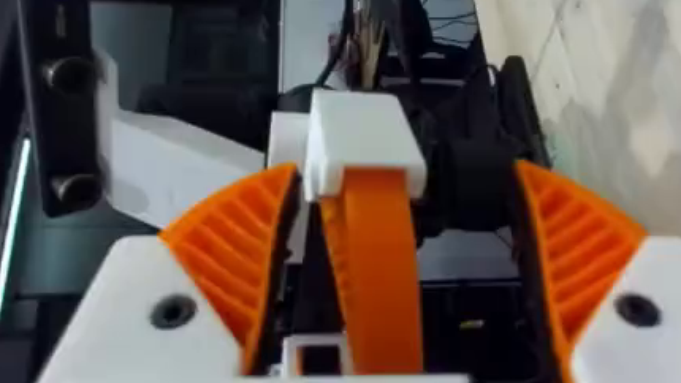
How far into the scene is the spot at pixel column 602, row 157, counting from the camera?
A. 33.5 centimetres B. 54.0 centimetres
A
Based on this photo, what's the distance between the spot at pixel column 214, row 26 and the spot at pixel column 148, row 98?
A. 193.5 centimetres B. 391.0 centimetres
B
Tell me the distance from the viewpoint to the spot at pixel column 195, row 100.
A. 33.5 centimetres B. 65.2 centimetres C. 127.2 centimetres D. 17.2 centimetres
A
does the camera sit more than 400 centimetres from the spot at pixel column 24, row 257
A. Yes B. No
B
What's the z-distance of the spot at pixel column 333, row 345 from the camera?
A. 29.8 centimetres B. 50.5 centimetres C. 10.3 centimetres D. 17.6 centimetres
A
